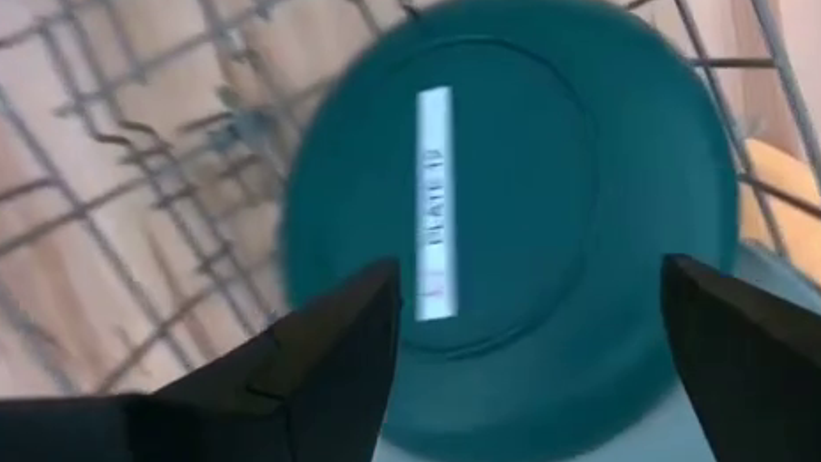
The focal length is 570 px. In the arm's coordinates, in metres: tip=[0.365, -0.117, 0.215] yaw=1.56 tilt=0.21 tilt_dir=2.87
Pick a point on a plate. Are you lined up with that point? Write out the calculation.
Plate: at (508, 246)
Spot straight below the gripper: (492, 191)
Offset right in the picture ≈ 0.005 m
Offset up in the picture ≈ -0.018 m
Picture right, in the arm's axes = (cos(yaw), sin(yaw)) = (cos(1.56), sin(1.56)) = (0.011, 1.000)
Picture up, in the arm's axes = (-sin(yaw), cos(yaw)) = (-1.000, 0.011)
Move = offset right × picture right + offset up × picture up = 0.005 × (0.011, 1.000) + (-0.018) × (-1.000, 0.011) = (0.018, 0.005) m
Goal = tip + move = (0.365, -0.117) + (0.018, 0.005) = (0.383, -0.112) m
Distance to move = √(0.018² + 0.005²) = 0.019 m
Lined up (within 0.02 m)? 0.019 < 0.02, so yes
